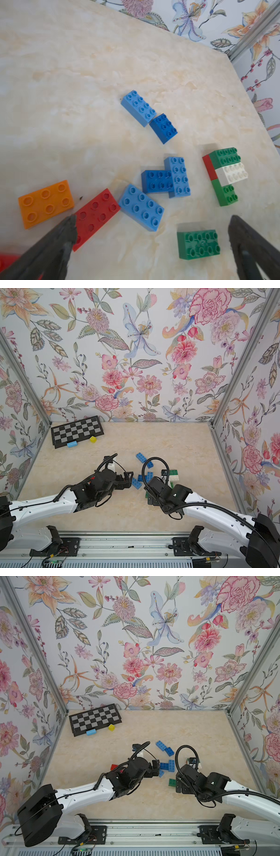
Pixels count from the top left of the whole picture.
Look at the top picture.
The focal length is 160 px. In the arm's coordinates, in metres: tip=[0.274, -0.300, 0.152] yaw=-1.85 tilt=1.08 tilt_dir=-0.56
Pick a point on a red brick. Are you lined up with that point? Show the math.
Red brick: at (96, 218)
Where the gripper would land if lowered straight down: (104, 231)
Gap right in the picture ~ -0.016 m
Gap up in the picture ~ 0.012 m
Picture right, in the arm's axes = (cos(yaw), sin(yaw)) = (cos(-1.85), sin(-1.85)) = (-0.276, -0.961)
Picture up, in the arm's axes = (-sin(yaw), cos(yaw)) = (0.961, -0.276)
Move = gap right * picture right + gap up * picture up = -0.016 * (-0.276, -0.961) + 0.012 * (0.961, -0.276) = (0.016, 0.012) m
New position = tip + move = (0.274, -0.300) + (0.016, 0.012) = (0.290, -0.288) m
Length of the move = sqrt(0.016**2 + 0.012**2) = 0.02000 m
Lined up (within 0.02 m)? 0.02000 >= 0.02, so no
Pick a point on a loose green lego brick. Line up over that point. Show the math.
Loose green lego brick: at (199, 244)
Where the gripper would land if lowered straight down: (104, 231)
Gap right in the picture ~ 0.133 m
Gap up in the picture ~ -0.014 m
Picture right, in the arm's axes = (cos(yaw), sin(yaw)) = (cos(-1.85), sin(-1.85)) = (-0.276, -0.961)
Picture up, in the arm's axes = (-sin(yaw), cos(yaw)) = (0.961, -0.276)
Move = gap right * picture right + gap up * picture up = 0.133 * (-0.276, -0.961) + (-0.014) * (0.961, -0.276) = (-0.050, -0.124) m
New position = tip + move = (0.274, -0.300) + (-0.050, -0.124) = (0.224, -0.424) m
Length of the move = sqrt((-0.050)**2 + (-0.124)**2) = 0.134 m
Lined up to begin with (within 0.02 m)? 0.134 >= 0.02, so no
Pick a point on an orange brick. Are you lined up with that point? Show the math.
Orange brick: at (46, 203)
Where the gripper would land if lowered straight down: (104, 231)
Gap right in the picture ~ -0.069 m
Gap up in the picture ~ 0.024 m
Picture right, in the arm's axes = (cos(yaw), sin(yaw)) = (cos(-1.85), sin(-1.85)) = (-0.276, -0.961)
Picture up, in the arm's axes = (-sin(yaw), cos(yaw)) = (0.961, -0.276)
Move = gap right * picture right + gap up * picture up = -0.069 * (-0.276, -0.961) + 0.024 * (0.961, -0.276) = (0.042, 0.060) m
New position = tip + move = (0.274, -0.300) + (0.042, 0.060) = (0.316, -0.240) m
Length of the move = sqrt(0.042**2 + 0.060**2) = 0.073 m
Lined up (within 0.02 m)? 0.073 >= 0.02, so no
